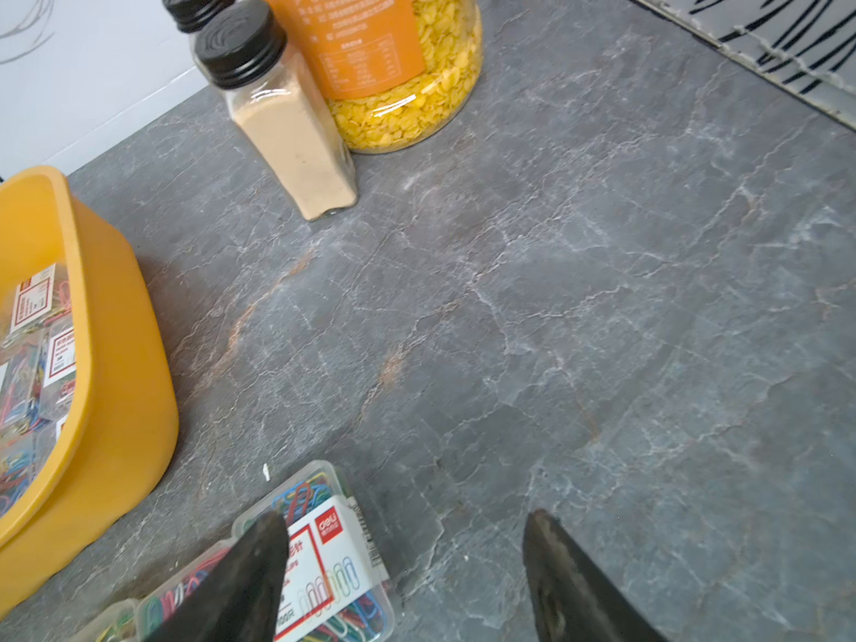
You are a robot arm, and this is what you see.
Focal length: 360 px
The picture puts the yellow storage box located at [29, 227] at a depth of 10.7 in.
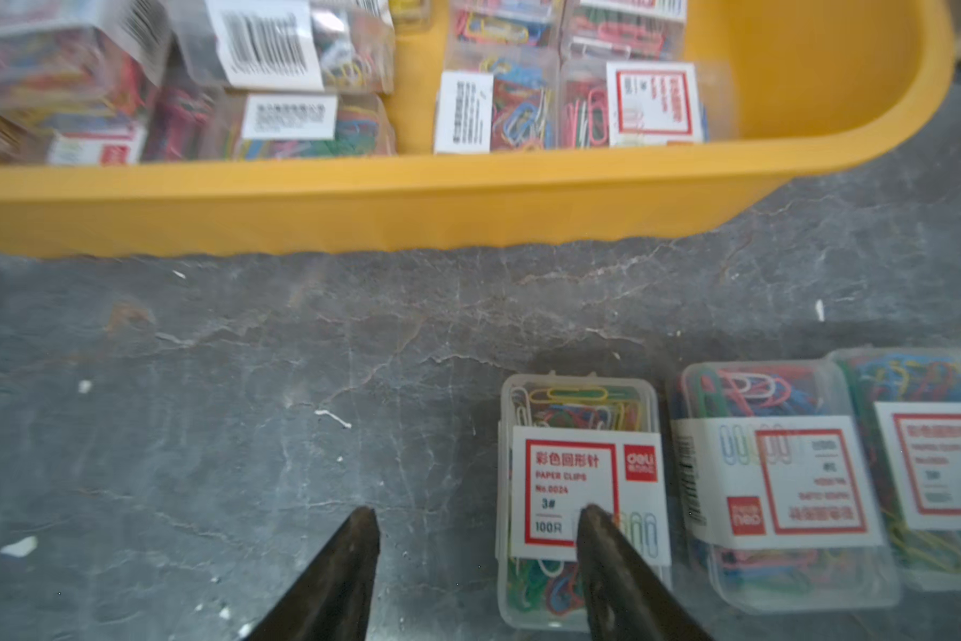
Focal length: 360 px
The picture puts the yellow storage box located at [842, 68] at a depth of 4.5 in.
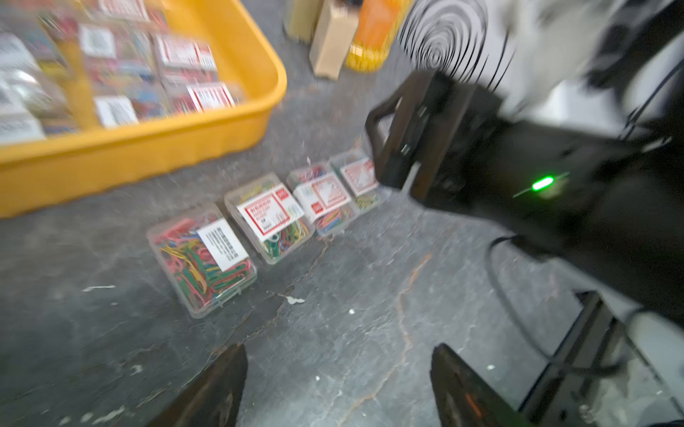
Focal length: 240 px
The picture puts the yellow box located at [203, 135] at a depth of 7.4 in.
